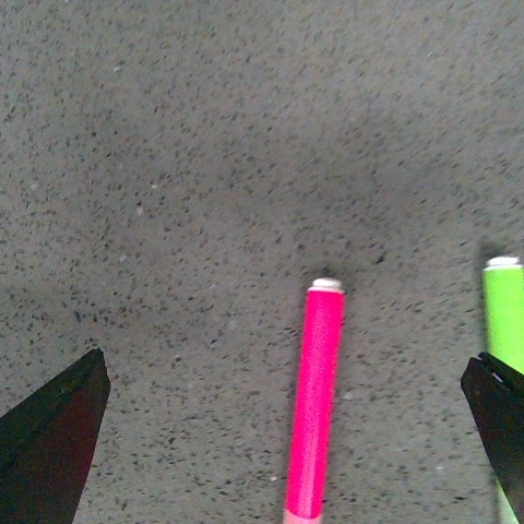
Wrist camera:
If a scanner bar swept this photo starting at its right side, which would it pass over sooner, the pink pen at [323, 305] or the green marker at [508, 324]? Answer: the green marker
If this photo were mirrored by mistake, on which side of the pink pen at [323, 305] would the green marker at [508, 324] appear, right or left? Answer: left
